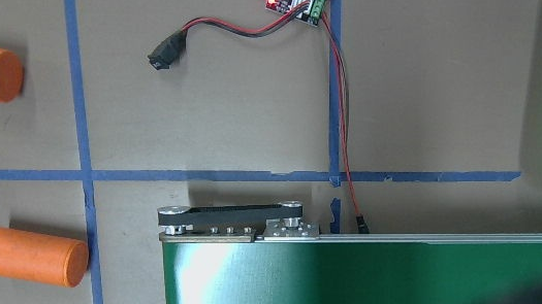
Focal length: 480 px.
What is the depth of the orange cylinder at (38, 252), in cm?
43.9
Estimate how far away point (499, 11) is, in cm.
44.5
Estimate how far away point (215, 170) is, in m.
0.464
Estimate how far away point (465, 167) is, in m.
0.473
